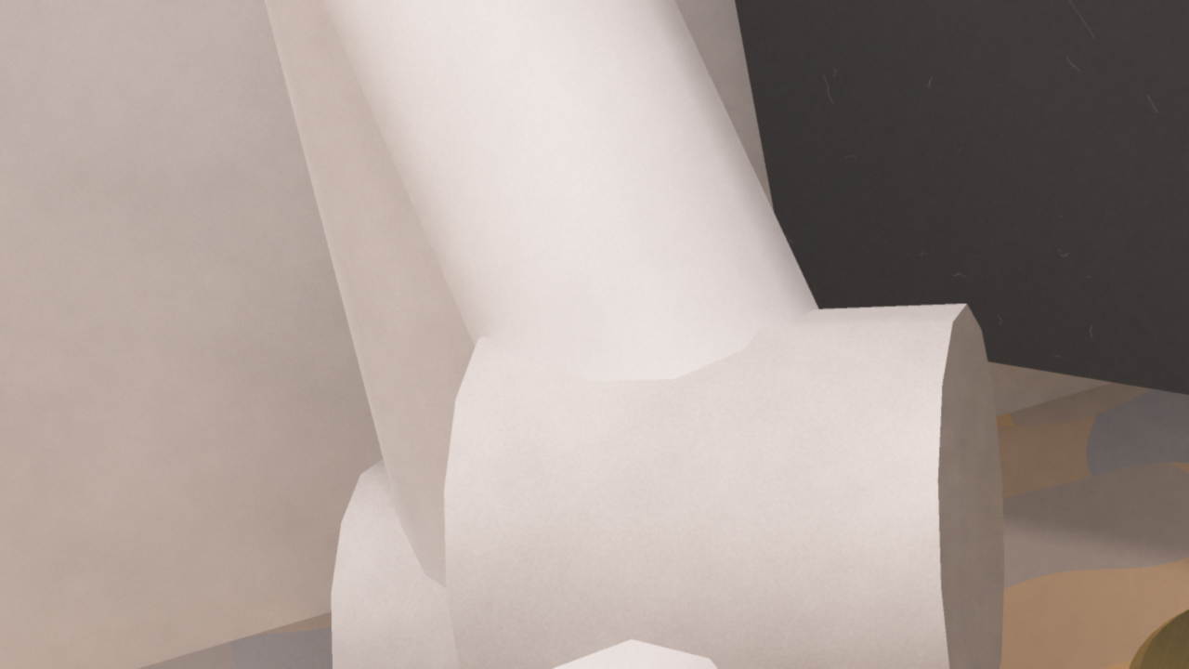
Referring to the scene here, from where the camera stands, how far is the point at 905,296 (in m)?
0.98

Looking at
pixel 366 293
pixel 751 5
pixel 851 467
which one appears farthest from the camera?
pixel 751 5

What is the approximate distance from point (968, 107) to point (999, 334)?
0.280 ft

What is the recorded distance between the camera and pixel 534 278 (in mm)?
683

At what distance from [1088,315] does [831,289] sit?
0.09 m

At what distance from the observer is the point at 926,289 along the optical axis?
3.190ft

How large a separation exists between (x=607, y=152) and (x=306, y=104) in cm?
13.8

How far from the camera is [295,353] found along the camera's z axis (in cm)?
102.2

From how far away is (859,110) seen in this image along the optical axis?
94.1 centimetres

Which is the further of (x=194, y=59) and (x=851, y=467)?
(x=194, y=59)

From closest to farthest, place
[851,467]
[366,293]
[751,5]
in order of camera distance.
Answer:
1. [851,467]
2. [366,293]
3. [751,5]

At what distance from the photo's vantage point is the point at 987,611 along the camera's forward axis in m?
0.70

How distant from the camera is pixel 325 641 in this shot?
3.516ft

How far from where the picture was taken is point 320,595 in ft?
3.54

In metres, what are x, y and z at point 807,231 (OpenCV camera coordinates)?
(0.068, -0.033, 0.982)

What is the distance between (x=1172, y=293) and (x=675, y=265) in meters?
0.29

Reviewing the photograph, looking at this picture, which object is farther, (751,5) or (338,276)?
(751,5)

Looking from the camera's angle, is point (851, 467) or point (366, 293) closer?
point (851, 467)

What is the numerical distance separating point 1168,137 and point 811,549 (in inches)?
11.44

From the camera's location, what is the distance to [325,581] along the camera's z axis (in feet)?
3.53

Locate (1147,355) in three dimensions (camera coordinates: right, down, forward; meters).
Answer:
(0.171, 0.006, 0.944)

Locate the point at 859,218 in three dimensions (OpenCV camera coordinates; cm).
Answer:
(8.4, -3.7, 96.8)

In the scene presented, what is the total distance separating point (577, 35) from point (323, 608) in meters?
0.43
